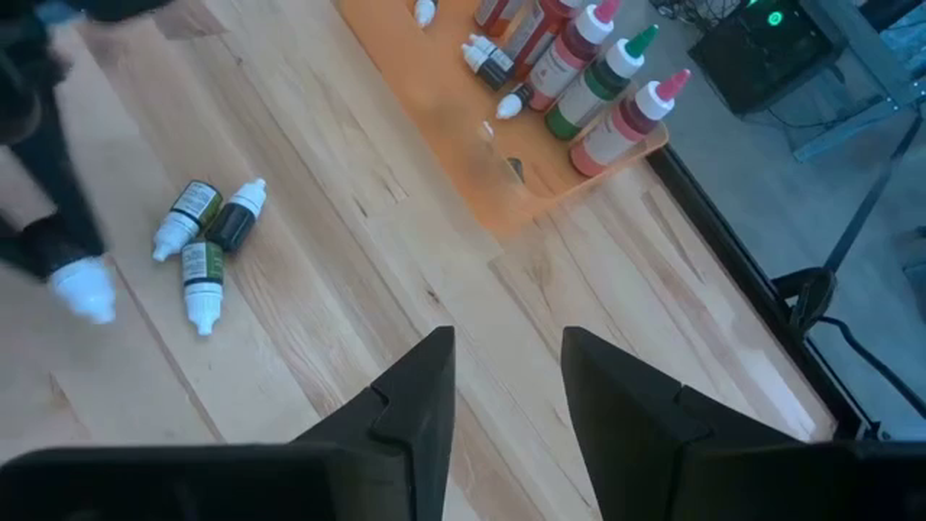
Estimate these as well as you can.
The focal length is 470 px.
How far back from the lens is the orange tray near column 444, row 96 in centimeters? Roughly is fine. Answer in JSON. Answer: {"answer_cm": 32}
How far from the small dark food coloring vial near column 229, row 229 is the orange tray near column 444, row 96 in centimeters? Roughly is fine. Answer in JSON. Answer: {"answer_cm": 16}
